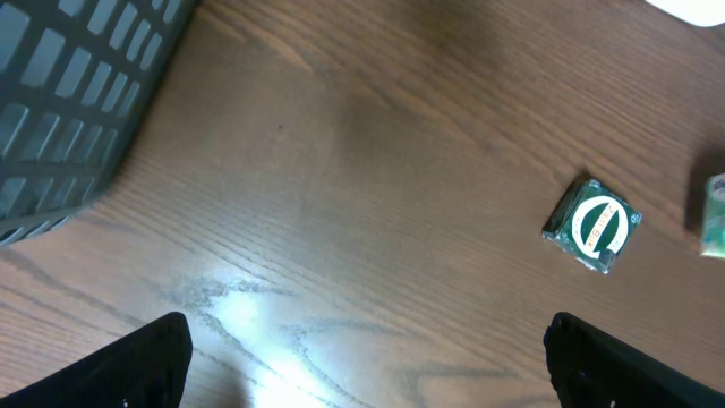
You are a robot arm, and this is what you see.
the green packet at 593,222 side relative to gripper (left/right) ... Right
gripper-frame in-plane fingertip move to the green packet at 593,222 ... Right 20.4 centimeters; down 8.5 centimeters
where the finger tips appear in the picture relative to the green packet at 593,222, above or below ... Below
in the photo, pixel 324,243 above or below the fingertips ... Above
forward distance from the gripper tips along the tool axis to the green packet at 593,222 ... 21.6 centimeters
